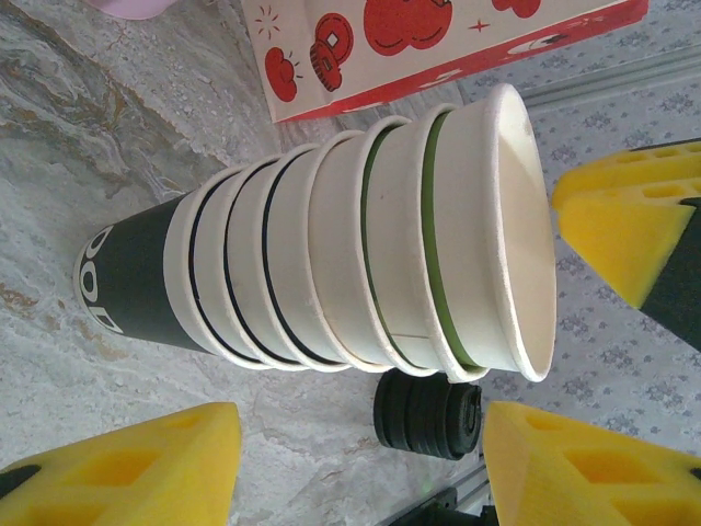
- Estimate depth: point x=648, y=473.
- Its depth is about 6.2 centimetres.
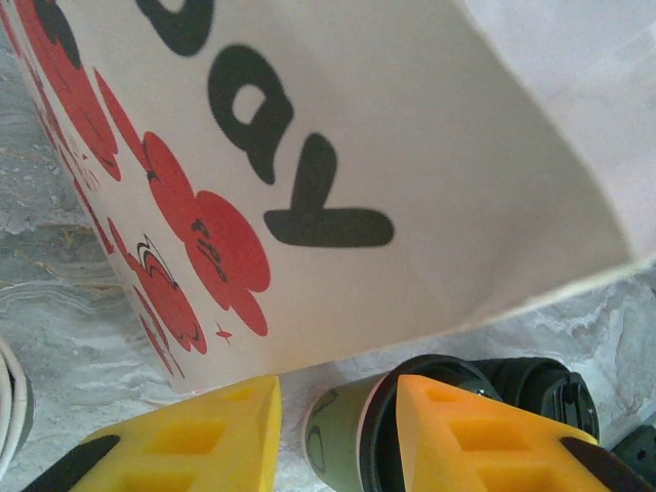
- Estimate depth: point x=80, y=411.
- Its depth is about 22.2 centimetres.
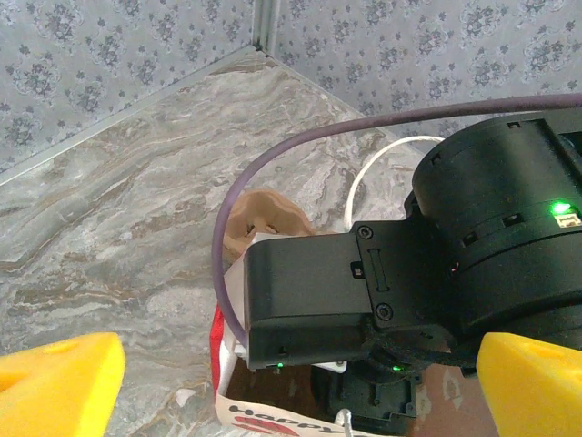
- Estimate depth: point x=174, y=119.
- Its depth is about 65.0 centimetres.
